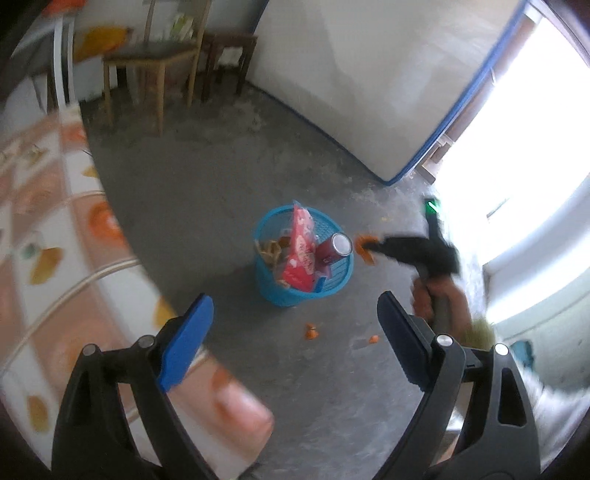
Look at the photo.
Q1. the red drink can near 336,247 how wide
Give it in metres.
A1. 0.059

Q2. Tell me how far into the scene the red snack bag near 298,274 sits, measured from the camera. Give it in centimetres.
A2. 47.9

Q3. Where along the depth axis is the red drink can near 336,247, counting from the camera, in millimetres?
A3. 535

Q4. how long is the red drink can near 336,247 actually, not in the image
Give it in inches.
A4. 3.8

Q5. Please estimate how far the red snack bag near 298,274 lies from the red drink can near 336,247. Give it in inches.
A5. 4.8

